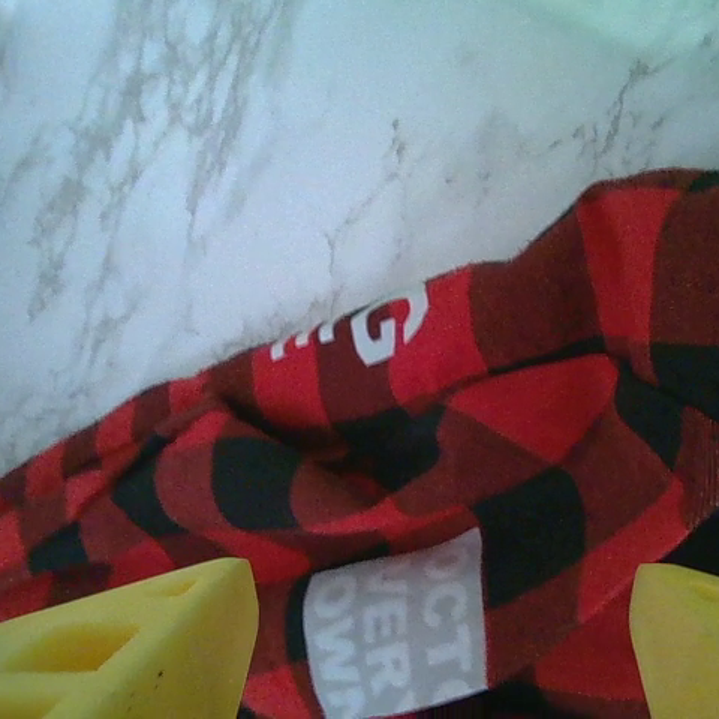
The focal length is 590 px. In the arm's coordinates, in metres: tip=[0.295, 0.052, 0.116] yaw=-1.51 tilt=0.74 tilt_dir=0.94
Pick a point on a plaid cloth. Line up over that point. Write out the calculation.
Plaid cloth: at (532, 412)
Going straight down, the gripper lands at: (609, 505)
Offset right in the image ≈ -0.026 m
Offset up in the image ≈ 0.023 m
Image right, in the arm's axes = (cos(yaw), sin(yaw)) = (cos(-1.51), sin(-1.51)) = (0.061, -0.998)
Image up, in the arm's axes = (-sin(yaw), cos(yaw)) = (0.998, 0.061)
Move = offset right × image right + offset up × image up = -0.026 × (0.061, -0.998) + 0.023 × (0.998, 0.061) = (0.021, 0.027) m
New position = tip + move = (0.295, 0.052) + (0.021, 0.027) = (0.316, 0.079) m
Length of the move = √(0.021² + 0.027²) = 0.034 m
Lined up already (within 0.02 m)? 0.034 ≥ 0.02, so no
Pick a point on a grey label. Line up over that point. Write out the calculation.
Grey label: at (396, 622)
Going straight down, the gripper lands at: (609, 505)
Offset right in the image ≈ -0.064 m
Offset up in the image ≈ -0.043 m
Image right, in the arm's axes = (cos(yaw), sin(yaw)) = (cos(-1.51), sin(-1.51)) = (0.061, -0.998)
Image up, in the arm's axes = (-sin(yaw), cos(yaw)) = (0.998, 0.061)
Move = offset right × image right + offset up × image up = -0.064 × (0.061, -0.998) + (-0.043) × (0.998, 0.061) = (-0.047, 0.061) m
New position = tip + move = (0.295, 0.052) + (-0.047, 0.061) = (0.248, 0.113) m
Length of the move = √((-0.047)² + 0.061²) = 0.077 m
Lined up already (within 0.02 m)? 0.077 ≥ 0.02, so no
